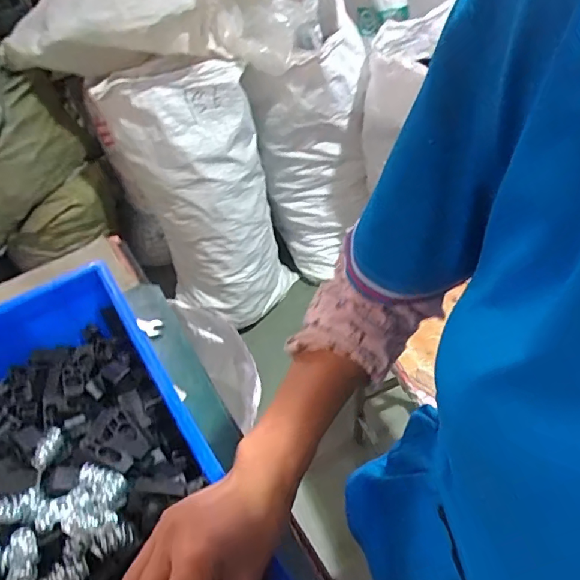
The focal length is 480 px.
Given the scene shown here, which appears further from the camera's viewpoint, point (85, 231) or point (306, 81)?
point (85, 231)

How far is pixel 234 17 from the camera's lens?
39.78 inches

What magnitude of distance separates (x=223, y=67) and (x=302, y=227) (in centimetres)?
64.0

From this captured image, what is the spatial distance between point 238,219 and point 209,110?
0.310 metres

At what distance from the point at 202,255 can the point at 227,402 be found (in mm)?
539

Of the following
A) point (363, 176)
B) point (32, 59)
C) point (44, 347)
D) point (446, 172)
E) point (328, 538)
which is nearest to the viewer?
point (446, 172)

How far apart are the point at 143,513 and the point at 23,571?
0.085 metres

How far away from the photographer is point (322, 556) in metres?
1.117

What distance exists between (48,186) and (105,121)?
308 millimetres

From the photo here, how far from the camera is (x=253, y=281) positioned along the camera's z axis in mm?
1487

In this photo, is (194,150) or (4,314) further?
(194,150)

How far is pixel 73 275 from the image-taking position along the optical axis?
53.9 cm

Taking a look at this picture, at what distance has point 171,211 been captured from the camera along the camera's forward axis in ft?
3.883

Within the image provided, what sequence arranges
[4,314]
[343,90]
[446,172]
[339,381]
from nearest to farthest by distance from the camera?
[446,172] → [339,381] → [4,314] → [343,90]

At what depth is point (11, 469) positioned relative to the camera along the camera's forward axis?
16.06 inches

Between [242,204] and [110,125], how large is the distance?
1.330 feet

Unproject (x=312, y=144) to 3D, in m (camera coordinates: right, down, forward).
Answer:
(0.065, -0.422, 1.394)

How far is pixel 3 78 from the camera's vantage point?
99.2cm

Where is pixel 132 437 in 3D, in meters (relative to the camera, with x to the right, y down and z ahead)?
(-0.141, 0.132, 0.425)

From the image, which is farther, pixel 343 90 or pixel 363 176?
pixel 363 176

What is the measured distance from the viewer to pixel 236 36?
1.035 meters

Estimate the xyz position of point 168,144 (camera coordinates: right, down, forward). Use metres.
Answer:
(-0.269, -0.321, 1.061)

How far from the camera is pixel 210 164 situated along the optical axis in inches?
45.06
